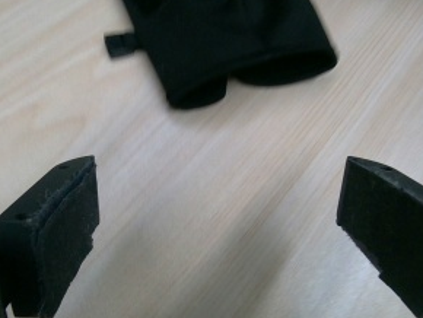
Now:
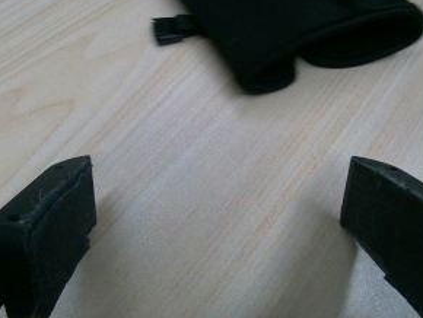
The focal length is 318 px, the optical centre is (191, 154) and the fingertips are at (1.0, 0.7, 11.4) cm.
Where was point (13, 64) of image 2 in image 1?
[30, 80]
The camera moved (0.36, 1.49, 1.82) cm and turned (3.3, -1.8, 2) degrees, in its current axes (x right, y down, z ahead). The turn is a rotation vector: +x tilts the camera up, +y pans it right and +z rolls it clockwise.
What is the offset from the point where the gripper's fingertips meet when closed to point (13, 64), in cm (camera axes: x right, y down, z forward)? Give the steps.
Same point in image 1: (30, 80)
Lens distortion: small
With the camera's turn undone = (30, 80) rotated by (-3.3, 1.8, -2) degrees = (42, 105)
Parallax in y = 105 - 64 = 41 px
Pixels from centre = 105 - 154 = -49 px
Depth = (focal length × move down - pixels from centre × move ahead) / parallax = (318 × 1.49 - (-49) × 1.82) / 41 = (473.82 - (-89.18)) / 41 = 563 / 41 = 13.7 cm
Right of the camera = (x - centre x) × depth / focal length = (13 - 191) × 13.7 / 318 = -7.7 cm
Down from the camera = (y - centre y) × depth / focal length = (64 - 154) × 13.7 / 318 = -3.9 cm
Offset = (right, down, depth) - fingertips = (-7.7, -3.9, 13.7) - (1.0, 0.7, 11.4) = (-8.7, -4.6, 2.3) cm
Would closing now pinch that exact spot? no
